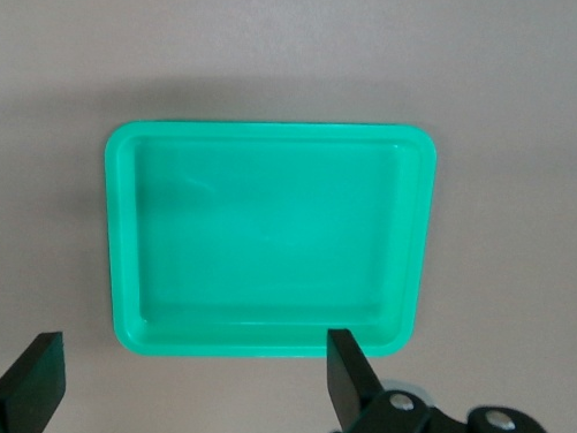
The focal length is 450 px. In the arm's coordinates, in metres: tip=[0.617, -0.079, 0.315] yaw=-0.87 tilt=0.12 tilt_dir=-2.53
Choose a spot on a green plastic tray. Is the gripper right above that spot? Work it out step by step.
Green plastic tray: at (262, 236)
Where the gripper would land: (214, 162)
Error right in the picture ~ 0.050 m
Error up in the picture ~ -0.084 m
Picture right, in the arm's axes = (cos(yaw), sin(yaw)) = (cos(-0.87), sin(-0.87)) = (0.645, -0.764)
Picture up, in the arm's axes = (-sin(yaw), cos(yaw)) = (0.764, 0.645)
Move = error right * picture right + error up * picture up = 0.050 * (0.645, -0.764) + (-0.084) * (0.764, 0.645) = (-0.032, -0.092) m
New position = tip + move = (0.617, -0.079) + (-0.032, -0.092) = (0.585, -0.171) m
Length of the move = sqrt((-0.032)**2 + (-0.092)**2) = 0.097 m
Lined up (within 0.02 m)? 0.097 >= 0.02, so no
